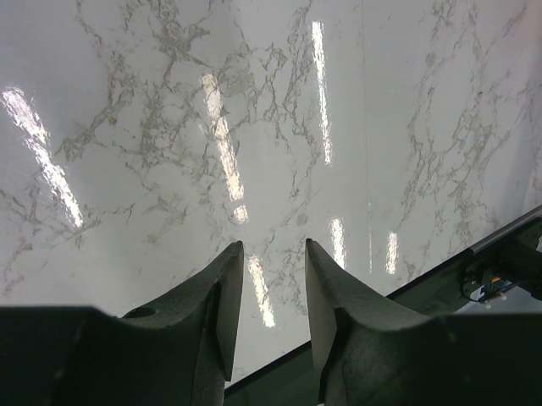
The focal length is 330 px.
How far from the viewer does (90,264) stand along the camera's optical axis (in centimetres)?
23.6

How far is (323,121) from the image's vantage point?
0.927 ft

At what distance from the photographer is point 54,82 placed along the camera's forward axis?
186 millimetres

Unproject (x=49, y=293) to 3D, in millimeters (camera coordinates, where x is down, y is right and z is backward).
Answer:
(63, -159, -231)

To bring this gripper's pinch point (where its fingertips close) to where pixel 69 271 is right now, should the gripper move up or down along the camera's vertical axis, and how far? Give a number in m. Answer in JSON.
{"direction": "down", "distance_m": 0.028}

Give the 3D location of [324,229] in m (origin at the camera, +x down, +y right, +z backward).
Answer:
(0.025, 0.049, -0.333)

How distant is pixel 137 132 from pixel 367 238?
262 mm

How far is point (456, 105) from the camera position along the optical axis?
1.162 feet

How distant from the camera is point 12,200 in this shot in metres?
0.199

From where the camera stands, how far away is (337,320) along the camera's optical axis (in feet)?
0.222

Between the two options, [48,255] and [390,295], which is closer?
[48,255]

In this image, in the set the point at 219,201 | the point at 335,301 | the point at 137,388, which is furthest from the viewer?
the point at 219,201

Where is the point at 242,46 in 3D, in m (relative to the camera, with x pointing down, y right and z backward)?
(-0.109, -0.023, -0.227)

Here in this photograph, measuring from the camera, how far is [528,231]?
54.1 centimetres

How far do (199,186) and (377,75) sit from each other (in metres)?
0.181

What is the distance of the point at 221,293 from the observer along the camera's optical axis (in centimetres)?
9.0

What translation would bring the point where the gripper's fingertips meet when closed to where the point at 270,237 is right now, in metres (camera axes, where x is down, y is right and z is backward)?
(0.011, -0.003, -0.155)

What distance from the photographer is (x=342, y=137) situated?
29.8 centimetres

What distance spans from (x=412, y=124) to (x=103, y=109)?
0.278m

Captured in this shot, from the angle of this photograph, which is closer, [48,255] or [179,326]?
[179,326]

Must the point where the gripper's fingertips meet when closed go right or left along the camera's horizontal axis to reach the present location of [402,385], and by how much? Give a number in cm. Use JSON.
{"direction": "right", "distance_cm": 1.8}

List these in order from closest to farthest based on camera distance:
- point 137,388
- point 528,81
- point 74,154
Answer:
point 137,388, point 74,154, point 528,81

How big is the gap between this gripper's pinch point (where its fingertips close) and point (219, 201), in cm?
12.6

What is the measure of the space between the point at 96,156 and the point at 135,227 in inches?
2.29

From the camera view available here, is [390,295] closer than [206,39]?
No

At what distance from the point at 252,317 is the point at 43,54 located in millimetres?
271

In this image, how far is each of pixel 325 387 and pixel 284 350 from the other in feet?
1.043
